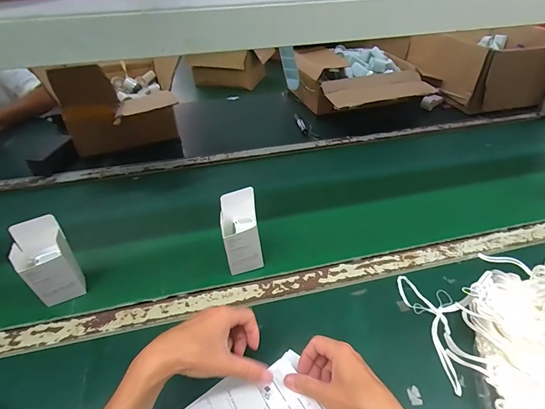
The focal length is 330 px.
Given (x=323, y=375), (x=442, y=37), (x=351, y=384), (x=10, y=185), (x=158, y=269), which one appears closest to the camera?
(x=351, y=384)

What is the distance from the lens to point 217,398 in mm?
416

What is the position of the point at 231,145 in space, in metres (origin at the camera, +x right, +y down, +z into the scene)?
(-0.150, -0.214, 1.216)

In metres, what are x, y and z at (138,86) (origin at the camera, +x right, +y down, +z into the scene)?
(-0.401, -0.354, 0.997)

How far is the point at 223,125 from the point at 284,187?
1.550 ft

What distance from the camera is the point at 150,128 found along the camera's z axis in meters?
0.838

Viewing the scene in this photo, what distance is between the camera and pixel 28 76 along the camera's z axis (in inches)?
40.62

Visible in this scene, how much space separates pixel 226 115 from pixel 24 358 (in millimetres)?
898

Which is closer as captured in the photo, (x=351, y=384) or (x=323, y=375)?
(x=351, y=384)

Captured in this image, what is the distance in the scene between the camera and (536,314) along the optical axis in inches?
17.77

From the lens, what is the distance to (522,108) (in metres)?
1.020

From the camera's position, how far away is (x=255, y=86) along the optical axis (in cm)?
281.7

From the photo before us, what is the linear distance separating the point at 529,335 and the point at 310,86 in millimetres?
819

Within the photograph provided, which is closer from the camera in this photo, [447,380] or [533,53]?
[447,380]

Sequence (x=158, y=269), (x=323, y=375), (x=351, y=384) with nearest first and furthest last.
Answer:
(x=351, y=384)
(x=323, y=375)
(x=158, y=269)

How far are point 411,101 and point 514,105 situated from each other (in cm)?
29.1

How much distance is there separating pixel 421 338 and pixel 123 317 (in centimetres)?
47.3

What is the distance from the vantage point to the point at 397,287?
0.578 meters

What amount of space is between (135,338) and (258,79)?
2.569 meters

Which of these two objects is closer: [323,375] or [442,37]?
[323,375]

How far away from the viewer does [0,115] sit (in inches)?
36.24

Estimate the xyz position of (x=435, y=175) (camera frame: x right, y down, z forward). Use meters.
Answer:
(0.424, -0.076, 0.871)

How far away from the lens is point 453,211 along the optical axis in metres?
0.763
